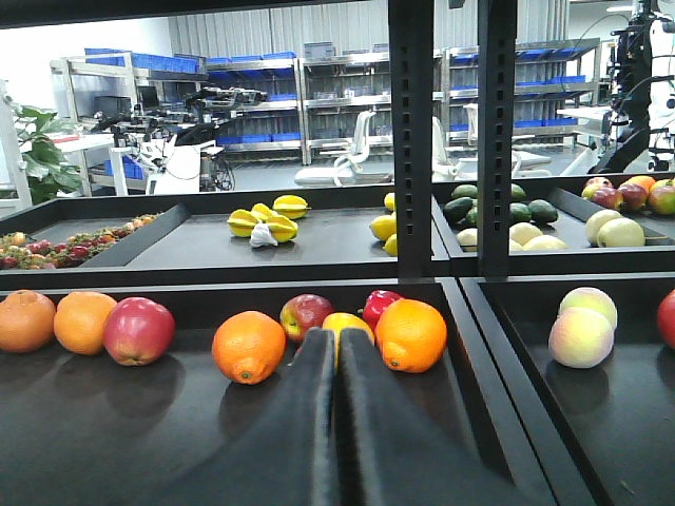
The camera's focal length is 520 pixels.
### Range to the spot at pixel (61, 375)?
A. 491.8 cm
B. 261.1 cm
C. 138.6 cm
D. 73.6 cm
D. 73.6 cm

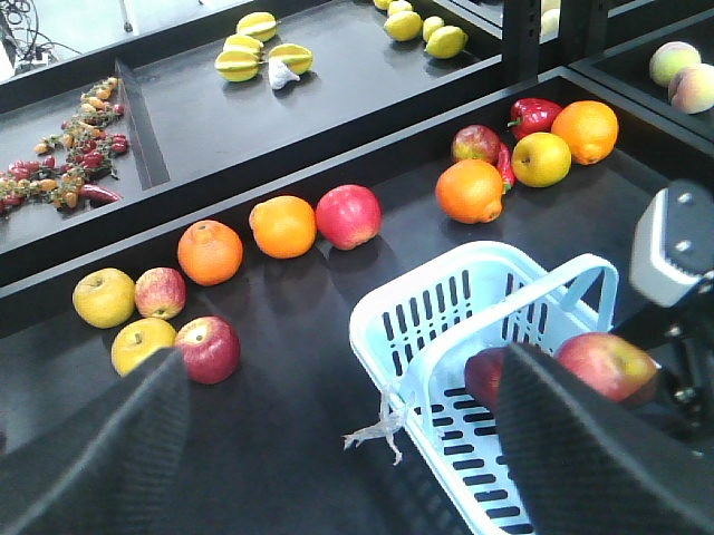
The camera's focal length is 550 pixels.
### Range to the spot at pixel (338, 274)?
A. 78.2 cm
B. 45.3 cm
A. 78.2 cm

